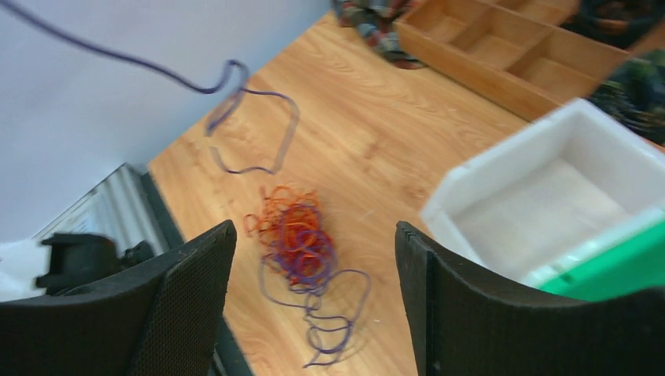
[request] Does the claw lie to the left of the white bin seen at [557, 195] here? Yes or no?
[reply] Yes
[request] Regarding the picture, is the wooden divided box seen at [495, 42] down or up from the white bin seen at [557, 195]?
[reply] up
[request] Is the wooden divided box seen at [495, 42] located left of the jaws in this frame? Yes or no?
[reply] No
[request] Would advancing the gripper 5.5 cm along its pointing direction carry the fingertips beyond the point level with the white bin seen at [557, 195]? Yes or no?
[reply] No
